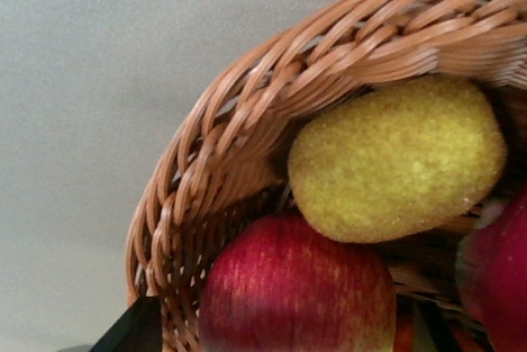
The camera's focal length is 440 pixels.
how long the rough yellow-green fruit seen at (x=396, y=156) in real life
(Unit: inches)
2.5
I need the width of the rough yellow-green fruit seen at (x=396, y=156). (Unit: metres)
0.044
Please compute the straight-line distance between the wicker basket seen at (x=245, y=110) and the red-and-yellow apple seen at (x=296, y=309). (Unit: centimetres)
6.3
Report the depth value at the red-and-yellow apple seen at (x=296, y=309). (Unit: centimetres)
13.5
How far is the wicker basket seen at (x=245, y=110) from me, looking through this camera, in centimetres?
11.8
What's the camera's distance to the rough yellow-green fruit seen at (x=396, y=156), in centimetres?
11.8
